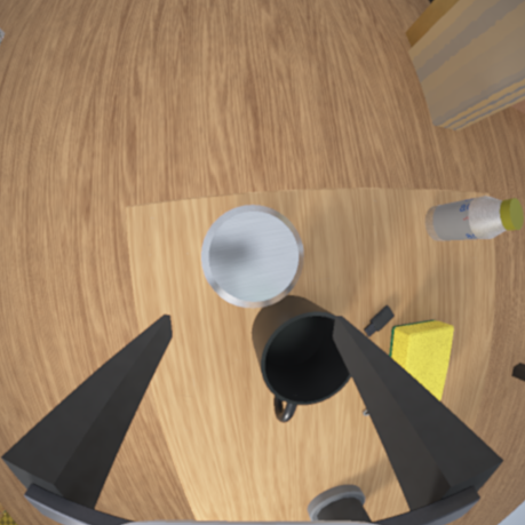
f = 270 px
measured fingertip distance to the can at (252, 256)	51 mm
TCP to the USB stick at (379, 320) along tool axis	104 mm
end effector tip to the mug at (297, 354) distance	133 mm
